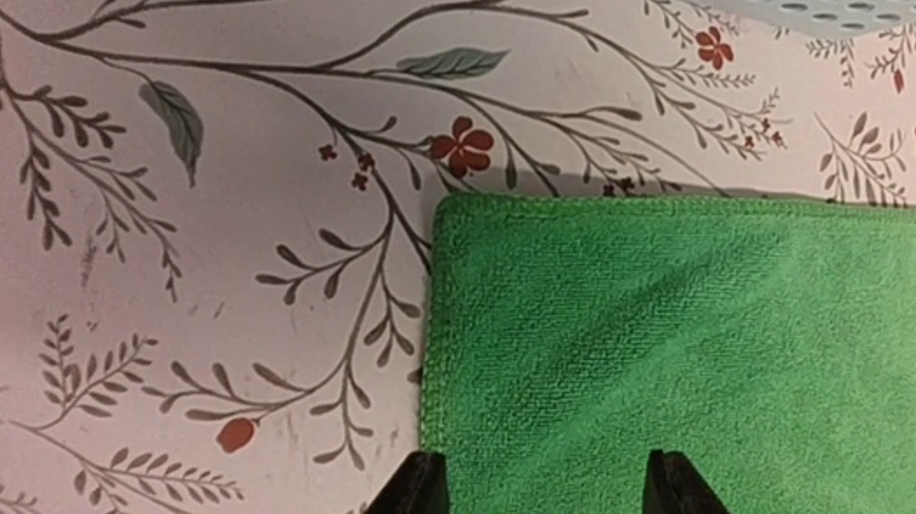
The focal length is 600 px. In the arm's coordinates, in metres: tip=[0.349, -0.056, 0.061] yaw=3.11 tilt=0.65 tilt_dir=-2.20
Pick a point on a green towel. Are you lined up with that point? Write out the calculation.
Green towel: pixel (874, 376)
Going straight down, the gripper lands at: (461, 395)
Error right in the picture ≈ 0.170 m
Error up in the picture ≈ -0.021 m (measured in the arm's xy plane; from this camera angle, the point appears above the landing spot)
Picture right, in the arm's axes = (cos(yaw), sin(yaw)) = (cos(3.11), sin(3.11)) = (-1.000, 0.032)
Picture up, in the arm's axes = (-sin(yaw), cos(yaw)) = (-0.032, -1.000)
Move = error right * picture right + error up * picture up = 0.170 * (-1.000, 0.032) + (-0.021) * (-0.032, -1.000) = (-0.169, 0.026) m
Target = tip + move = (0.349, -0.056) + (-0.169, 0.026) = (0.180, -0.030) m
Length of the move = sqrt((-0.169)^2 + 0.026^2) = 0.171 m
Lined up (within 0.02 m)? 0.171 >= 0.02, so no
